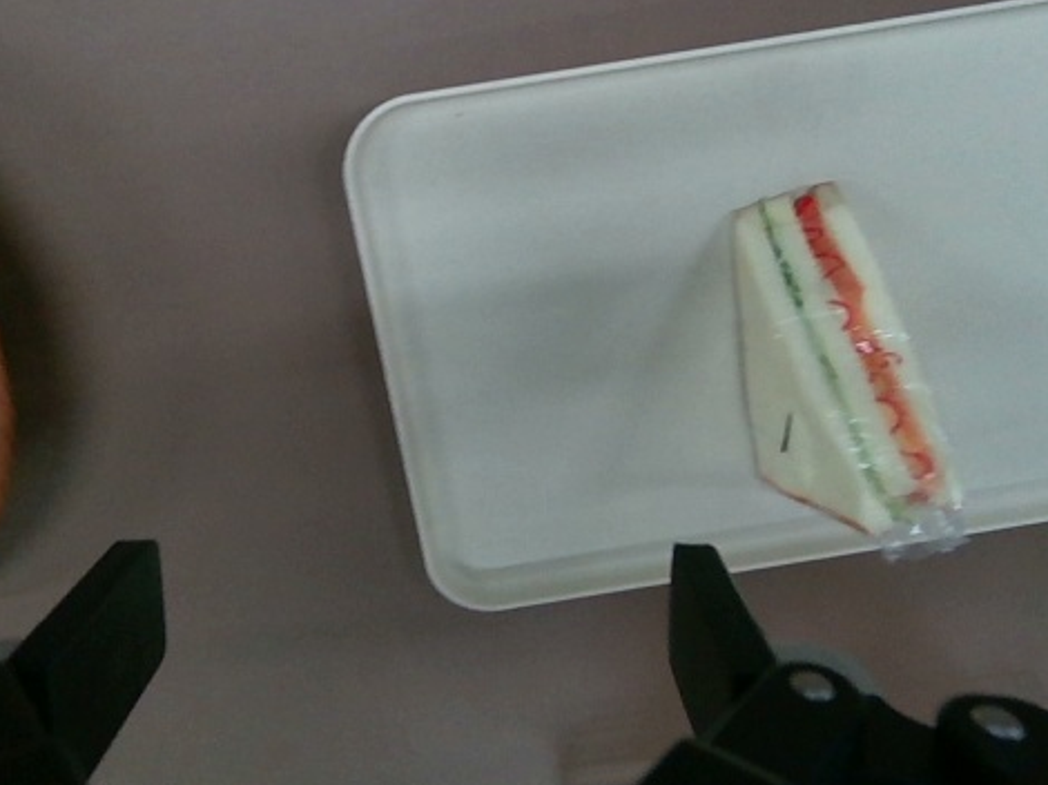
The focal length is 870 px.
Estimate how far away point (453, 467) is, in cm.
42.9
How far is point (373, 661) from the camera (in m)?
0.466
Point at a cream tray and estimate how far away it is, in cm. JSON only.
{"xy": [527, 291], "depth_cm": 40.2}
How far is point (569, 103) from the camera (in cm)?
37.5
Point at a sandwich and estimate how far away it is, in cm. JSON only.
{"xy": [843, 362], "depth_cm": 34.5}
